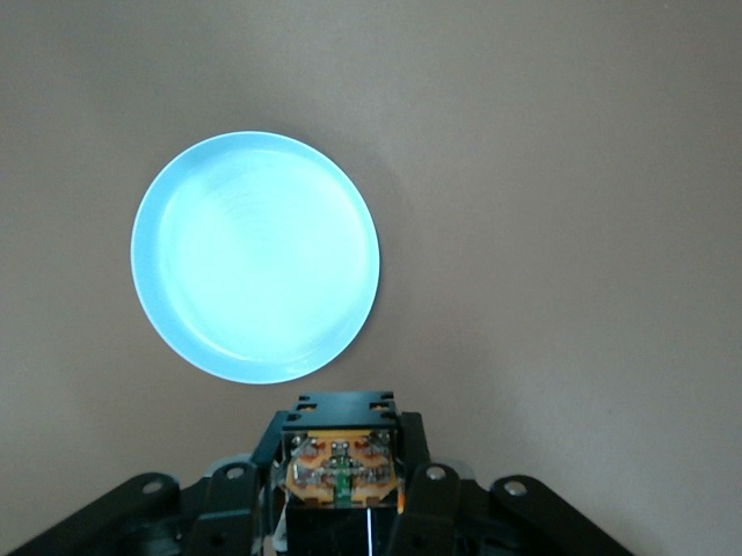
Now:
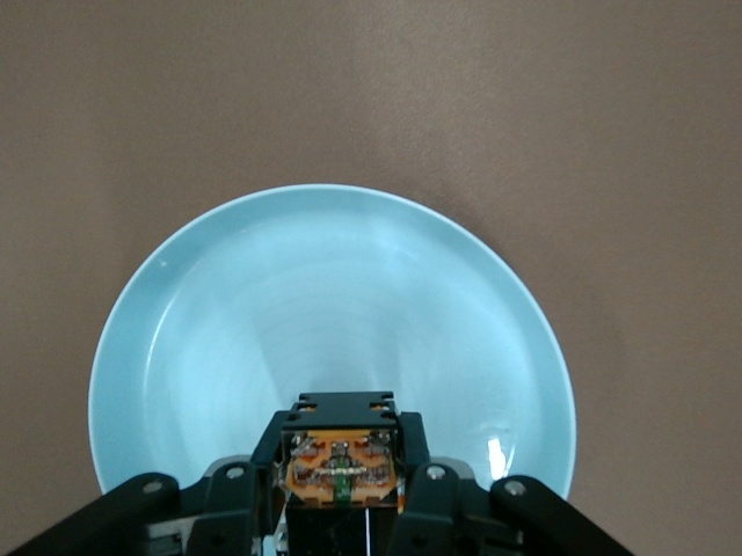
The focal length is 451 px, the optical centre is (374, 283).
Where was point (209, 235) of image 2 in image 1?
[169, 181]
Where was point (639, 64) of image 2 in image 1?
[354, 28]
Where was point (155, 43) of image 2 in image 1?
[112, 92]
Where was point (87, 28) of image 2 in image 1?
[75, 96]
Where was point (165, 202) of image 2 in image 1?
[142, 174]
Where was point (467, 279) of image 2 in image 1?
[304, 163]
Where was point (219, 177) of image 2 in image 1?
[166, 152]
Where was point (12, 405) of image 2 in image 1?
[96, 309]
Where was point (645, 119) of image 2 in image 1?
[366, 54]
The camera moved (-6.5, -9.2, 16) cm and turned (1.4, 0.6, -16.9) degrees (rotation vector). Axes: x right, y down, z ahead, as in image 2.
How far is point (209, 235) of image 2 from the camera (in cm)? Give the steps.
Same point in image 1: (169, 181)
Lens distortion: small
Corrected for the turn = (169, 181) rotated by (-1.4, -0.6, 16.9) degrees = (202, 136)
Parallax in y = 136 − 235 = -99 px
Pixels from centre = 136 − 283 = -147 px
Depth = (focal length × move down − pixels from centre × move ahead) / parallax = (451 × (-9.2) − (-147) × 16) / (-99) = (-4149.2 − (-2352)) / (-99) = -1797.2 / (-99) = 18.2 cm
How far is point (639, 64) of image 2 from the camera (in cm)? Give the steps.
Same point in image 1: (354, 28)
Lens distortion: small
Corrected for the turn = (354, 28) rotated by (-1.4, -0.6, 16.9) degrees = (422, 47)
Parallax in x = 422 − 639 = -217 px
Pixels from centre = 422 − 374 = 48 px
Depth = (focal length × move right − pixels from centre × move ahead) / parallax = (451 × (-6.5) − 48 × 16) / (-217) = (-2931.5 − 768) / (-217) = -3699.5 / (-217) = 17.0 cm
